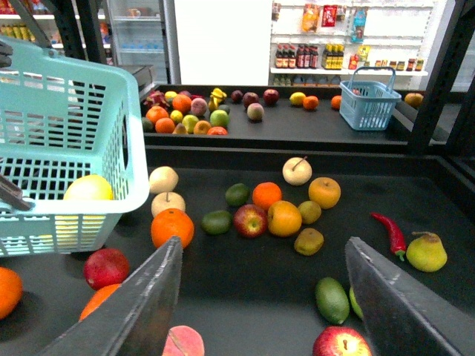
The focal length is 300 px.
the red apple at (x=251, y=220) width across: 78 millimeters
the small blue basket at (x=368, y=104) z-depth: 1314 millimeters
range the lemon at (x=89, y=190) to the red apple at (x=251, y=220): 355 millimeters
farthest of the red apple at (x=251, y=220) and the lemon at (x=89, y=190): the red apple
